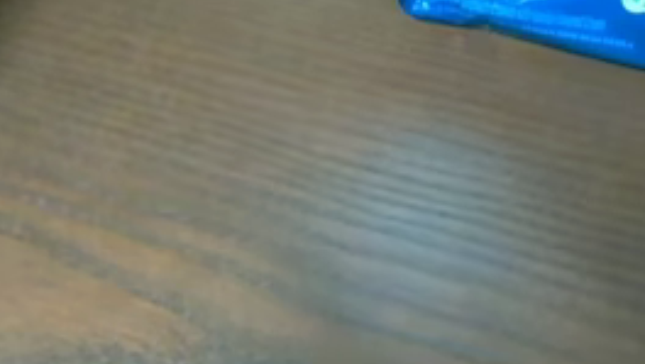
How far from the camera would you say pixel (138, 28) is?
256 millimetres

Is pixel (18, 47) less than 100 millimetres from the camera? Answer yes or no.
No

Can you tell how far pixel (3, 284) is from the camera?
211 millimetres

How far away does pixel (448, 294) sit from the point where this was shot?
212 millimetres

